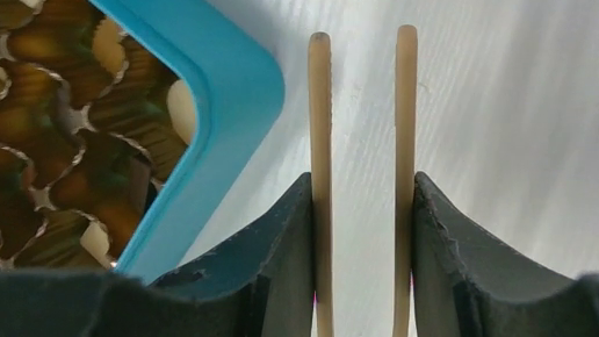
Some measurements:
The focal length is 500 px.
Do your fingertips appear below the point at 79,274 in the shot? No.
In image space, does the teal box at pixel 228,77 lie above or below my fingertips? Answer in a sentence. In the image, the teal box at pixel 228,77 is above the fingertips.
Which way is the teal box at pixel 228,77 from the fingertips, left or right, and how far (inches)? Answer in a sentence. The side offset from the fingertips to the teal box at pixel 228,77 works out to 1.9 inches to the left.
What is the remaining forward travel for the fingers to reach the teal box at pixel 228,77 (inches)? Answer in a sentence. Measured along the approach axis, the fingertips are short of the teal box at pixel 228,77 by 1.6 inches.
